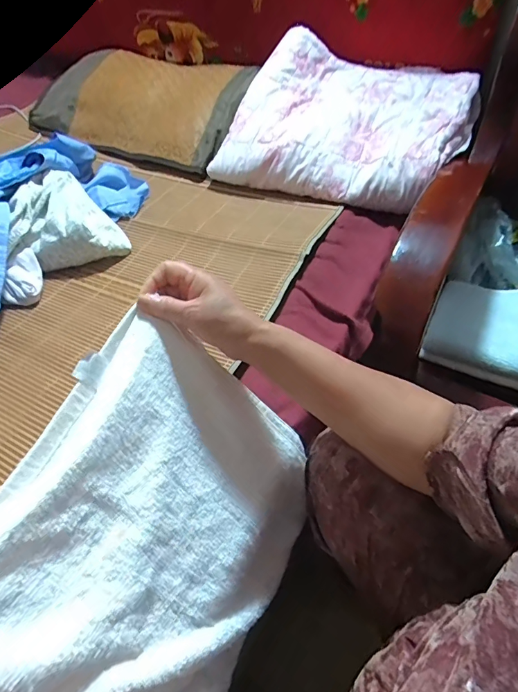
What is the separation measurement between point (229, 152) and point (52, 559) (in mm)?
747

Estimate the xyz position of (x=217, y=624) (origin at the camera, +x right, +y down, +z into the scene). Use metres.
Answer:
(-0.040, 0.269, 0.406)

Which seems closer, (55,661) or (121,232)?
(55,661)

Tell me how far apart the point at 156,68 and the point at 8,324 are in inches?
29.96

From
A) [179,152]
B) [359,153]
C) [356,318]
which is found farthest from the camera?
[179,152]

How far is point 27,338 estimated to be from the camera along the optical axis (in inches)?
25.32

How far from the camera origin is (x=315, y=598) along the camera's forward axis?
630 millimetres

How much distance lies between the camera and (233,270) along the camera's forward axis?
673 millimetres

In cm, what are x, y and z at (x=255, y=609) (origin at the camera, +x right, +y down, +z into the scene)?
(-0.4, 28.5, 45.4)

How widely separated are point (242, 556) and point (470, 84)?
0.920 m

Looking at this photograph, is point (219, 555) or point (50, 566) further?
point (219, 555)

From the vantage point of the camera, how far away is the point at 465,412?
1.264 ft

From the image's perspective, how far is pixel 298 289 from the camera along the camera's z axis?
2.061ft

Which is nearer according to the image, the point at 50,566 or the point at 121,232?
the point at 50,566

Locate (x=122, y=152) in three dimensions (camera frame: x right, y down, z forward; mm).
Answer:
(-319, -450, 979)

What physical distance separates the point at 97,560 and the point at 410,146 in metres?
0.742

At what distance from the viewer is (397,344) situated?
572 mm

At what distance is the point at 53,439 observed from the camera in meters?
0.353

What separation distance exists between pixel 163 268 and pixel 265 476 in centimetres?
25.1

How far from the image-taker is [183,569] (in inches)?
15.29

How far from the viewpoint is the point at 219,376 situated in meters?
0.453

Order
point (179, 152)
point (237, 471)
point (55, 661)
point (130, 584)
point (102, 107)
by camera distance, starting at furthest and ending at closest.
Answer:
point (102, 107), point (179, 152), point (237, 471), point (130, 584), point (55, 661)

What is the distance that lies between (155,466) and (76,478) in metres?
0.072
